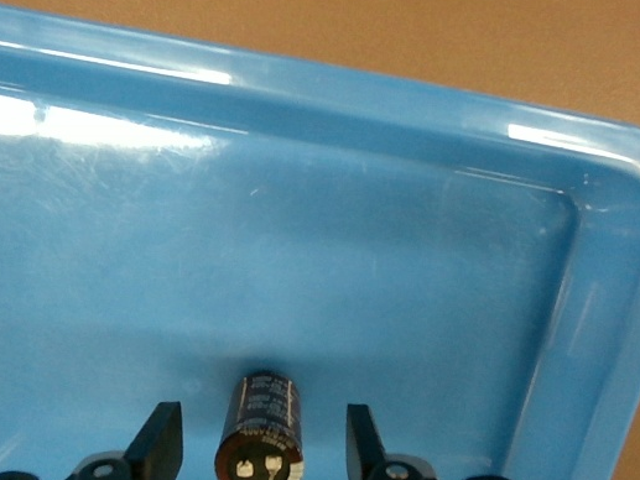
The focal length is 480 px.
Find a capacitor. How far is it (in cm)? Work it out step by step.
Position in the image: (259, 437)
Opposite edges: (222, 437), (301, 437)
Size in the image = 301 - 222 = 79 px
Physical size ~ 2.7 cm
Depth = focal length * physical size / size in the image = 480 * 2.7 / 79 = 16.4 cm
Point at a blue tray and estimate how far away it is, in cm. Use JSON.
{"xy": [587, 283], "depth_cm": 18.8}
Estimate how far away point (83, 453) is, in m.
0.21
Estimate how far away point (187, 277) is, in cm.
19.6
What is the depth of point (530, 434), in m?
0.20
